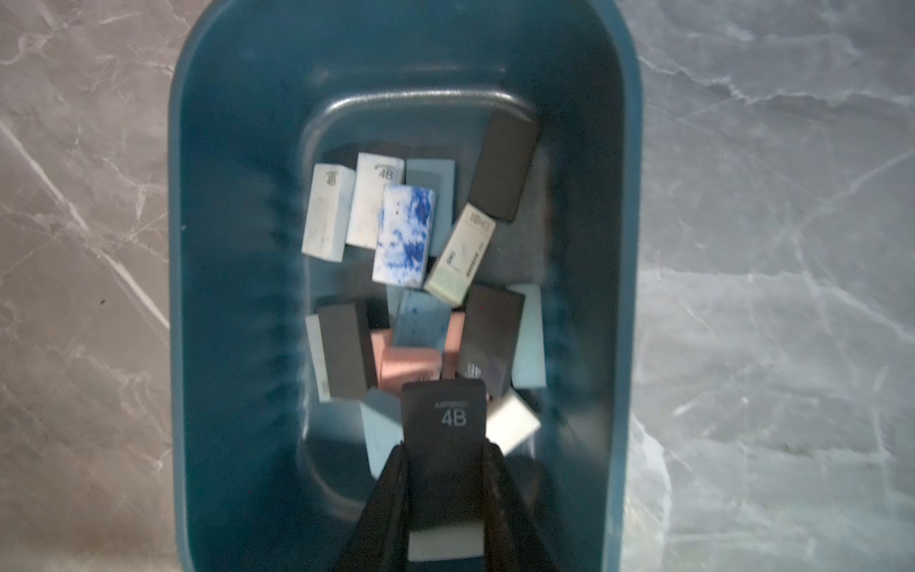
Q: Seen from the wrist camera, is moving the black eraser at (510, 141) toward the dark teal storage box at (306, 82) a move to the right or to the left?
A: left
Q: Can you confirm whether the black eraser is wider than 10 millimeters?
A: Yes.
